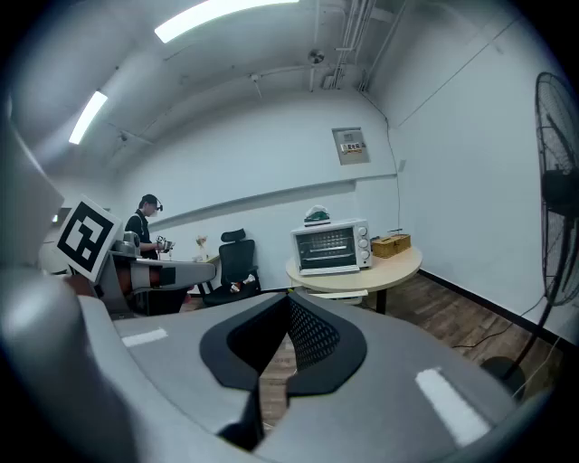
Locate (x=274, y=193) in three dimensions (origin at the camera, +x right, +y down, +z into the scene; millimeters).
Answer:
(-212, -450, 1794)

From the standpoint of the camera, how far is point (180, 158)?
1.70m

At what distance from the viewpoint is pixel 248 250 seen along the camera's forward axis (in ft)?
5.66

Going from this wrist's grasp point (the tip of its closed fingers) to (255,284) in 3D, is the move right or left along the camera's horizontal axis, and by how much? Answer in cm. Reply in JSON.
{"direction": "left", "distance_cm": 37.1}

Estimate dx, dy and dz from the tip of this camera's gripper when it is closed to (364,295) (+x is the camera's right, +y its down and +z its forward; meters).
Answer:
(0.292, 0.210, 0.352)

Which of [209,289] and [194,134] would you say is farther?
[194,134]

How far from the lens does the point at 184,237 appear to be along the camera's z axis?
1896mm

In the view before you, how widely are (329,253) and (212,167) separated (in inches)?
75.20

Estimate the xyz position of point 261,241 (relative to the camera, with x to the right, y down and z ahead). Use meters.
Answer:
(-0.403, 0.199, 1.840)

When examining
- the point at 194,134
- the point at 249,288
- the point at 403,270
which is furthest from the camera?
the point at 194,134

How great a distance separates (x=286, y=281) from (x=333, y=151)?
189.2 centimetres

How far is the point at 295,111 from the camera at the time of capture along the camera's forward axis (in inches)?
62.65

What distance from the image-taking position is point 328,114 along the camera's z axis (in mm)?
1572

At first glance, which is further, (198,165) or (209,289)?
(198,165)

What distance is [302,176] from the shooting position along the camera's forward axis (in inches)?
64.81

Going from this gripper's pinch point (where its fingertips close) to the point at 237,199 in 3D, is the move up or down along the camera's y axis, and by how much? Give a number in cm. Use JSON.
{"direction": "up", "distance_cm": 42.2}

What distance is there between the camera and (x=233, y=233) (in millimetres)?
1783

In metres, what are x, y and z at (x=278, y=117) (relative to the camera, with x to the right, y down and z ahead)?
(-0.171, -1.551, 1.607)

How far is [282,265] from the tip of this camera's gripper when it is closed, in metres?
1.81

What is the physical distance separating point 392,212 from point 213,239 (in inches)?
102.72

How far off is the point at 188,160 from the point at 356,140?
250.4 cm

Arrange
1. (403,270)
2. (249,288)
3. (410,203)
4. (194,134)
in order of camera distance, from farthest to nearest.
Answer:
(194,134) → (410,203) → (249,288) → (403,270)

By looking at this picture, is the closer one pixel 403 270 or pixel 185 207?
pixel 403 270

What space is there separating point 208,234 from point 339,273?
1.91 m

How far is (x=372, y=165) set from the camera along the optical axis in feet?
5.23

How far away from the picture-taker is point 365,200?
167.0 cm

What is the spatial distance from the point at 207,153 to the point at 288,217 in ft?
5.01
